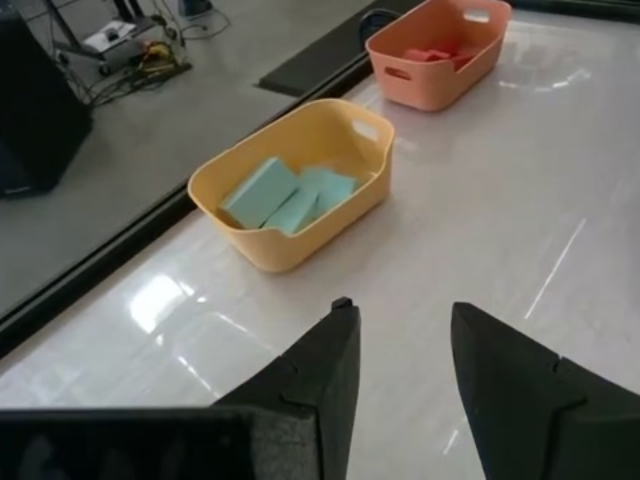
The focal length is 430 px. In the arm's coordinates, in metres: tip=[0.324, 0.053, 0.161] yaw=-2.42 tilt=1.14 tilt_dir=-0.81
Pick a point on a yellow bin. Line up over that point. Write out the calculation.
Yellow bin: at (287, 187)
Going straight down, the gripper lands: below the picture
Error right in the picture: about -0.090 m
Error up in the picture: about 0.225 m
Picture right, in the arm's axes = (cos(yaw), sin(yaw)) = (cos(-2.42), sin(-2.42)) = (-0.751, -0.661)
Picture up, in the arm's axes = (-sin(yaw), cos(yaw)) = (0.661, -0.751)
Move = error right * picture right + error up * picture up = -0.090 * (-0.751, -0.661) + 0.225 * (0.661, -0.751) = (0.216, -0.109) m
New position = tip + move = (0.324, 0.053) + (0.216, -0.109) = (0.540, -0.056) m
Length of the move = sqrt(0.216^2 + (-0.109)^2) = 0.242 m
Lined up already (within 0.02 m)? 0.242 >= 0.02, so no
